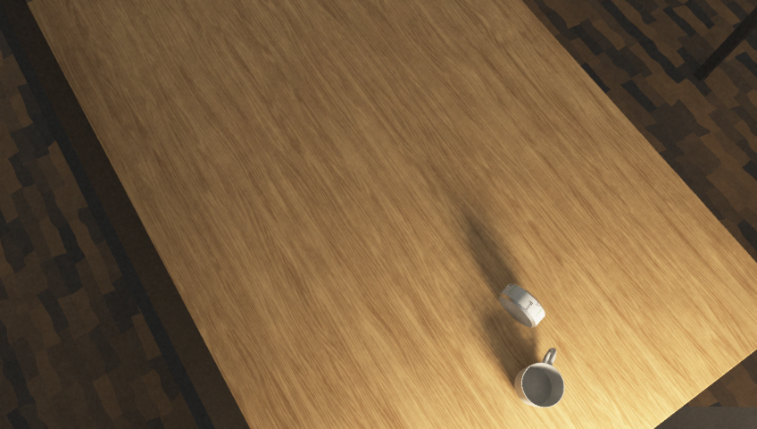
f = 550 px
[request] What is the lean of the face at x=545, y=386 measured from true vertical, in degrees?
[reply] 89 degrees
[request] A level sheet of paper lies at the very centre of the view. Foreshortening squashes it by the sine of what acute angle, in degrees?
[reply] 71 degrees
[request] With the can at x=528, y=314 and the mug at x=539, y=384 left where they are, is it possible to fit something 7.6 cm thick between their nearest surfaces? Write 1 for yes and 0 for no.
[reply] 0
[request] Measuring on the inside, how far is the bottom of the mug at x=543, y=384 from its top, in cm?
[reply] 6.4 cm
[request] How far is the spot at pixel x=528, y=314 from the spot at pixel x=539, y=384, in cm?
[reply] 14.3 cm
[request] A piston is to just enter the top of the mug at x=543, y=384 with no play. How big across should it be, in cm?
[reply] 7.1 cm
